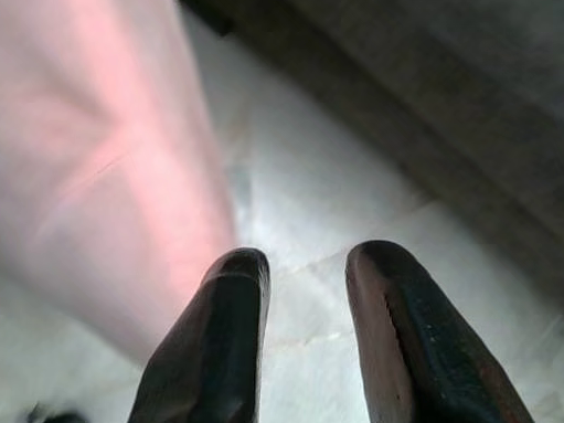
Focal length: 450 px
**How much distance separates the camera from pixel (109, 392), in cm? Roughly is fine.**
Roughly 61 cm.

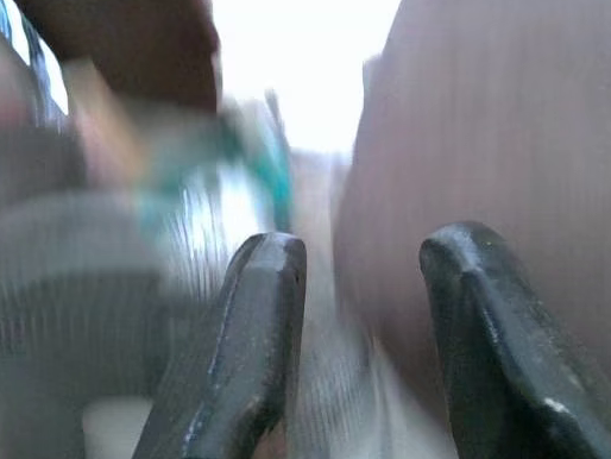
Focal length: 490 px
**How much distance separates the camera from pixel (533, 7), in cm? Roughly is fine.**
Roughly 30 cm.

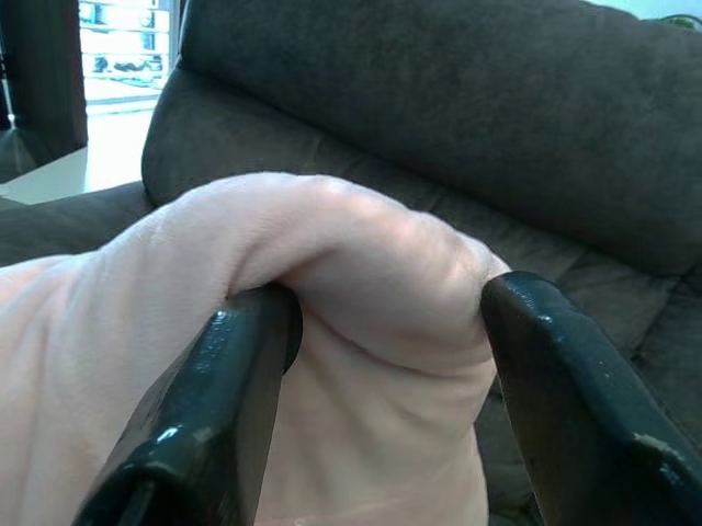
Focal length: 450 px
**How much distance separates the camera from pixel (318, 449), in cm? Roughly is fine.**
Roughly 11 cm.

